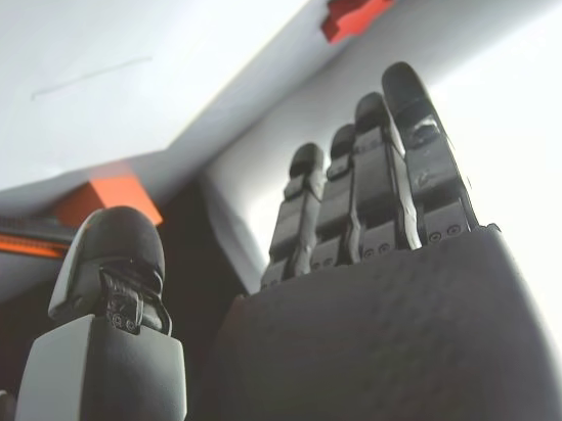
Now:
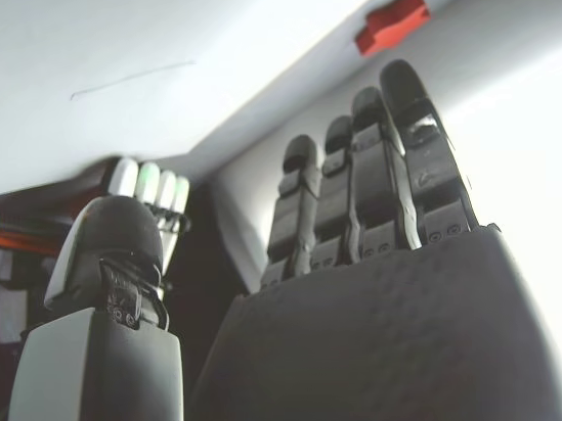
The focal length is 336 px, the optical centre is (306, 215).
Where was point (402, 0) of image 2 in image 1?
out of view
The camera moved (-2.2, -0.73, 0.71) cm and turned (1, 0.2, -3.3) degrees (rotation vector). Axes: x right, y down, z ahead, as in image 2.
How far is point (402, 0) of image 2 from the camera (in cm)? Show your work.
Same point in image 1: out of view, so can't triangulate
Depth ≈ 26.4 cm
